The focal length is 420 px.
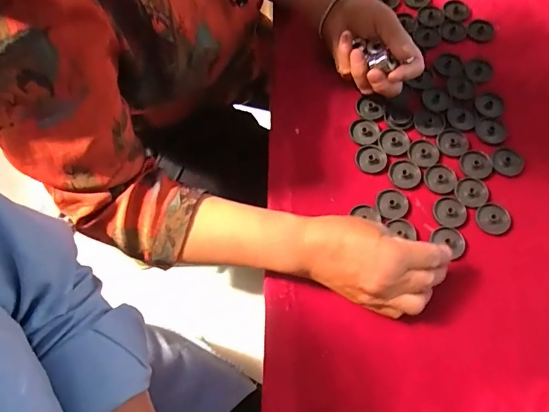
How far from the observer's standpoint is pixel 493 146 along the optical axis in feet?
1.510

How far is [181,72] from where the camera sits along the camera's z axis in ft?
1.384

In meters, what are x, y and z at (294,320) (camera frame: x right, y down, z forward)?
(0.019, 0.107, 0.395)

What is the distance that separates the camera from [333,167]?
0.455 m

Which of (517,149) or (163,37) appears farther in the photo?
(517,149)

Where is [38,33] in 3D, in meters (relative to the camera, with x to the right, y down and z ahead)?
(-0.159, -0.116, 0.284)

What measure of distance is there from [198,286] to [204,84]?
2.640ft

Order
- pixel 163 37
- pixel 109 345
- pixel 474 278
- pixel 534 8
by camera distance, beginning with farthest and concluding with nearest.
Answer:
pixel 534 8, pixel 474 278, pixel 163 37, pixel 109 345

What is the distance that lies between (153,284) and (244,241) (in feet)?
2.878

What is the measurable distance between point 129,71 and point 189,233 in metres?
0.160

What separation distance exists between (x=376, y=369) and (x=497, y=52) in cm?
39.8

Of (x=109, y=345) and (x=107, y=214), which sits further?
(x=107, y=214)

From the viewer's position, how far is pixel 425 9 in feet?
1.767

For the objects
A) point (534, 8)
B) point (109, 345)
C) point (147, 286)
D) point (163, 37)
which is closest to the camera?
point (109, 345)

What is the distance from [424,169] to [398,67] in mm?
112

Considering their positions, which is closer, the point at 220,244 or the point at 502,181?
the point at 220,244

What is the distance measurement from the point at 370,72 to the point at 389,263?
18.9 cm

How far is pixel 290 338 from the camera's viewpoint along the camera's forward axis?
39.4 cm

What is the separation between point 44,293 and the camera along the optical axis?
11.92 inches

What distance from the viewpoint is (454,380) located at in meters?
0.377

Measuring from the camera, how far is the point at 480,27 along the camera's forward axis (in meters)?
0.526

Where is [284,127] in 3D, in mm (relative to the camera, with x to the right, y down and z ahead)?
(11, -87, 472)

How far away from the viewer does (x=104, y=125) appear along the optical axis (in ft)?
1.097
